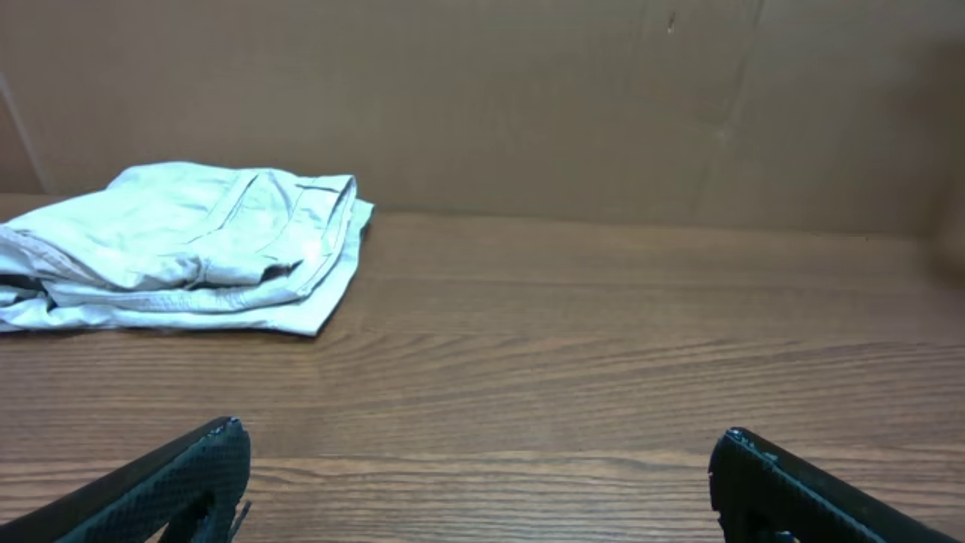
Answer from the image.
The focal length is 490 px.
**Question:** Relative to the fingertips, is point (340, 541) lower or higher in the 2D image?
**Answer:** Lower

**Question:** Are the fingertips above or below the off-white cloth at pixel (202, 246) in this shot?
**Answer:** Below

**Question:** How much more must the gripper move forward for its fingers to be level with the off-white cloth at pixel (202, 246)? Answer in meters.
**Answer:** About 0.313 m

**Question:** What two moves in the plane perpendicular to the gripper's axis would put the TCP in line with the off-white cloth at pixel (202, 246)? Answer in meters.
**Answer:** 0.241 m to the left, 0.091 m down

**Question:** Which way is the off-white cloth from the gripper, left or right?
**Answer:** Left

